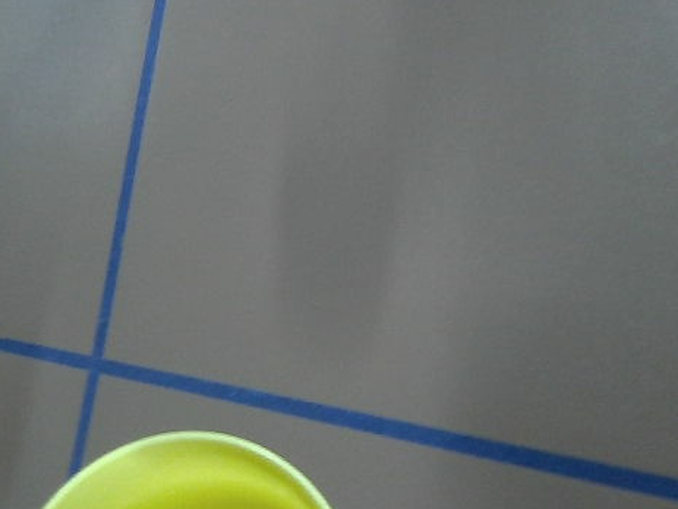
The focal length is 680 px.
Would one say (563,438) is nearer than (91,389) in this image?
Yes

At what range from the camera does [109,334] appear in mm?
421

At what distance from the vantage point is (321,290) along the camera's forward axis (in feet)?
1.29

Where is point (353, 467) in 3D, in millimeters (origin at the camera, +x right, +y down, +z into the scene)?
(8, 114, 370)

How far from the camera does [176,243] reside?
0.42 m

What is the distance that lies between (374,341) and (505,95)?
158 mm

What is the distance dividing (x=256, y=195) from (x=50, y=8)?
9.18 inches

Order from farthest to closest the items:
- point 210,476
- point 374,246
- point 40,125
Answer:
point 40,125
point 374,246
point 210,476

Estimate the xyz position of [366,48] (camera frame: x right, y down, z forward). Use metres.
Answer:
(0.017, -0.127, 0.415)

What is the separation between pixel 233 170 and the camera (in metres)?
0.42

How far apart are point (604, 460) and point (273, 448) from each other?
0.560 ft

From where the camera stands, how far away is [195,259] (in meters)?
0.42

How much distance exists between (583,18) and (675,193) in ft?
0.36

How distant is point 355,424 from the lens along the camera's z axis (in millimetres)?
374

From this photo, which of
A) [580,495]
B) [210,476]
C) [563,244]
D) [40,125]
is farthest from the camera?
[40,125]

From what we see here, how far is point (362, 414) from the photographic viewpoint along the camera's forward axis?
37.4 centimetres

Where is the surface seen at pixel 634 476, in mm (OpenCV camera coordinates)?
(141, 106, 338)

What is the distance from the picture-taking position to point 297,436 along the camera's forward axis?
380 mm

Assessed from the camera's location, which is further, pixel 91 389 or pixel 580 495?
pixel 91 389

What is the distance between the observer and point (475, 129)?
389 mm

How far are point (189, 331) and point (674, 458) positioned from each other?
264mm

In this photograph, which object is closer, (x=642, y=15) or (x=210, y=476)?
(x=210, y=476)

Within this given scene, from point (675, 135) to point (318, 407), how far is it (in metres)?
0.24
